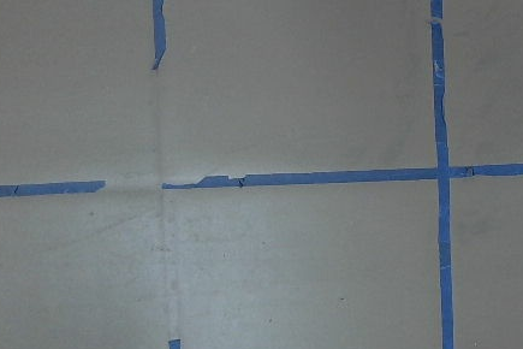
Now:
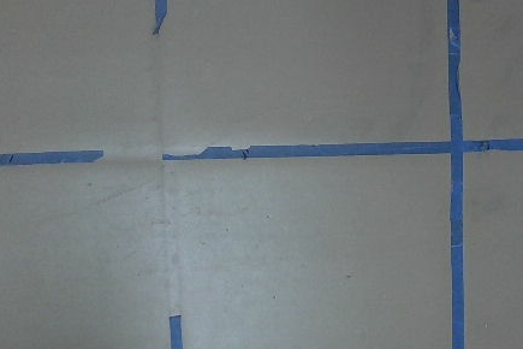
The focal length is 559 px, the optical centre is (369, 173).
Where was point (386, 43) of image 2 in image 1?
[374, 76]
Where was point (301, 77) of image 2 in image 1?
[294, 109]
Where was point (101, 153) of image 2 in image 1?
[103, 183]
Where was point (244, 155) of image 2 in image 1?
[240, 184]
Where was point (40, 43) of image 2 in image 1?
[44, 80]
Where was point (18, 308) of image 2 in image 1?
[22, 335]
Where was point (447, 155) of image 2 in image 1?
[435, 181]
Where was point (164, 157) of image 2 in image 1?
[163, 186]
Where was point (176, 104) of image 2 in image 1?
[174, 135]
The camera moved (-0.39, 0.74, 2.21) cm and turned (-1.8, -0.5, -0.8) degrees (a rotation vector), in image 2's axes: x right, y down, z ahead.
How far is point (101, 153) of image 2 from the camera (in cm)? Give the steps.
In image 1: (103, 183)
Lens distortion: small
With the camera's turn undone = (103, 183) rotated by (1.8, 0.5, 0.8) degrees = (109, 162)
Parallax in y = 162 - 153 = 9 px, too small to triangulate
Estimated depth ≈ 48.0 cm
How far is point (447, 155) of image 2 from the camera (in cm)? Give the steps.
In image 1: (435, 181)
Lens distortion: small
With the camera's turn undone = (435, 181) rotated by (1.8, 0.5, 0.8) degrees = (440, 164)
Parallax in y = 164 - 155 = 9 px, too small to triangulate
Estimated depth ≈ 47.1 cm
